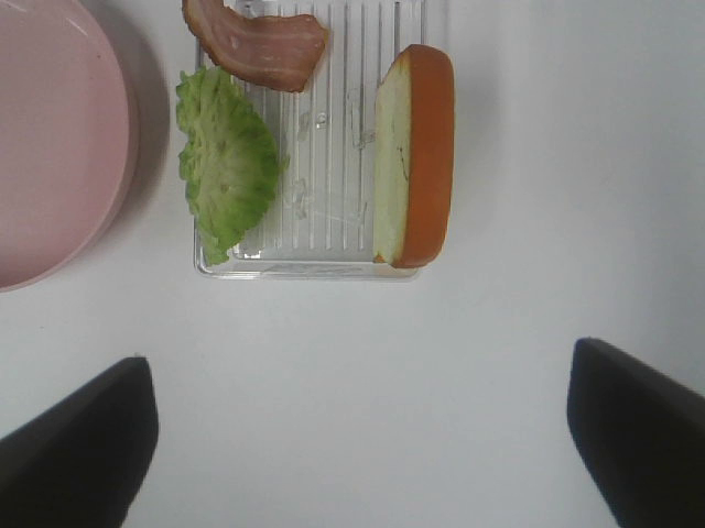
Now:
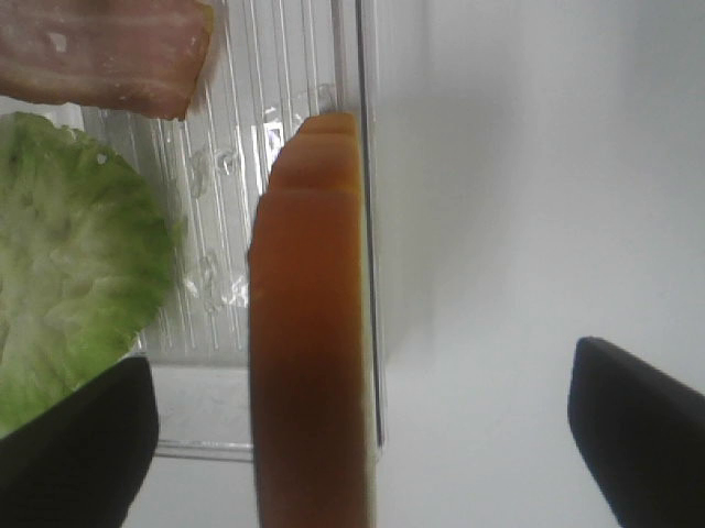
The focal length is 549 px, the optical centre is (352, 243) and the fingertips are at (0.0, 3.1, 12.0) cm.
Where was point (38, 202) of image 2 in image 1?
[215, 123]
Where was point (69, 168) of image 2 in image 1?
[231, 111]
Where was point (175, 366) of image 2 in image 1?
[265, 260]
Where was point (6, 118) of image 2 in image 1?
[212, 69]
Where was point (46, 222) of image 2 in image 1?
[217, 137]
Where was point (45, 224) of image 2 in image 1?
[216, 138]
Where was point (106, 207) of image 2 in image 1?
[243, 141]
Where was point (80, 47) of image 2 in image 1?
[245, 48]
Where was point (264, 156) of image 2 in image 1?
[344, 119]
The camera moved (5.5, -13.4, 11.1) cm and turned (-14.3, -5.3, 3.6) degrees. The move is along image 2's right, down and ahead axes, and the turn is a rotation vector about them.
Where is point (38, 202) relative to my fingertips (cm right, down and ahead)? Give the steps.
In image 1: (215, 123)
Lens distortion: small
Corrected for the turn = (215, 123) rotated by (14.3, 5.3, -3.6) degrees = (246, -20)
Disparity in y = -20 - 202 = -222 px
Pixels from centre = -20 - 243 = -263 px
Depth = (focal length * move down - pixels from centre * move ahead) / disparity = (549 * (-13.4) - (-263) * 11.1) / (-222) = (-7356.6 - (-2919.3)) / (-222) = -4437.3 / (-222) = 20.0 cm
Right of the camera = (x - centre x) * depth / focal length = (38 - 352) * 20.0 / 549 = -11.4 cm
Down from the camera = (y - centre y) * depth / focal length = (202 - 243) * 20.0 / 549 = -1.5 cm
Offset = (right, down, depth) - fingertips = (-11.4, -1.5, 20.0) - (0.0, 3.1, 12.0) = (-11.4, -4.6, 8.0) cm
Is that point where the fingertips would close? no
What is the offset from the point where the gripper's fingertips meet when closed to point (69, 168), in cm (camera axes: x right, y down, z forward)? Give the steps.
In image 1: (231, 111)
Lens distortion: small
Corrected for the turn = (231, 111) rotated by (14.3, 5.3, -3.6) degrees = (261, -35)
Disparity in y = -35 - 168 = -203 px
Pixels from centre = -35 - 243 = -278 px
Depth = (focal length * move down - pixels from centre * move ahead) / disparity = (549 * (-13.4) - (-278) * 11.1) / (-203) = (-7356.6 - (-3085.8)) / (-203) = -4270.8 / (-203) = 21.0 cm
Right of the camera = (x - centre x) * depth / focal length = (69 - 352) * 21.0 / 549 = -10.8 cm
Down from the camera = (y - centre y) * depth / focal length = (168 - 243) * 21.0 / 549 = -2.9 cm
Offset = (right, down, depth) - fingertips = (-10.8, -2.9, 21.0) - (0.0, 3.1, 12.0) = (-10.8, -6.0, 9.0) cm
Is that point where the fingertips would close? no
